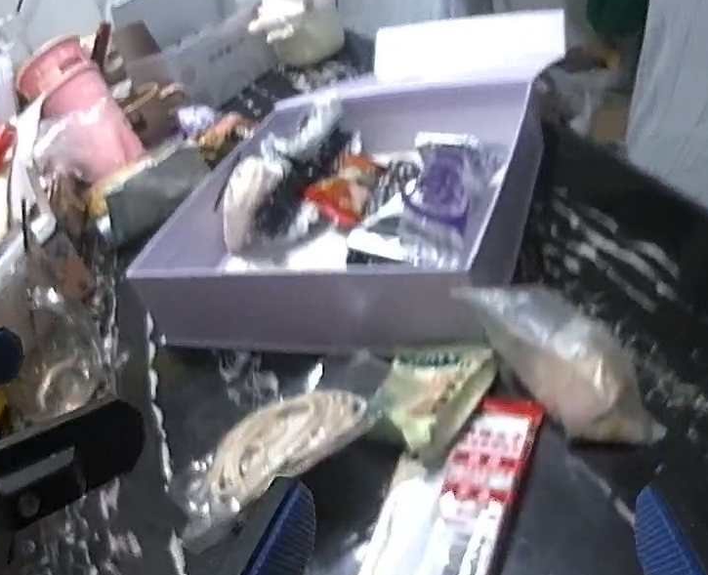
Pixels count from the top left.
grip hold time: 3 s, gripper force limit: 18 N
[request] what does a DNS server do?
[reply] translates domain names to IP addresses
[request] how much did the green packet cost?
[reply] can't tell from a photo
[request] dist the green packet located at <439, 393> to the red-and-white packet located at <449, 559>?
[reply] 8 cm.
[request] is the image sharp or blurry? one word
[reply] blurry
[request] Tell me the distance between the camera and the open lavender box located at <312, 315>.
[reply] 32 cm.
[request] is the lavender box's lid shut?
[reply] No, the box is open.
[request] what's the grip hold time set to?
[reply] The grip hold time is 3 s.
[request] the depth at the red-and-white packet located at <449, 559>?
[reply] 21 cm.
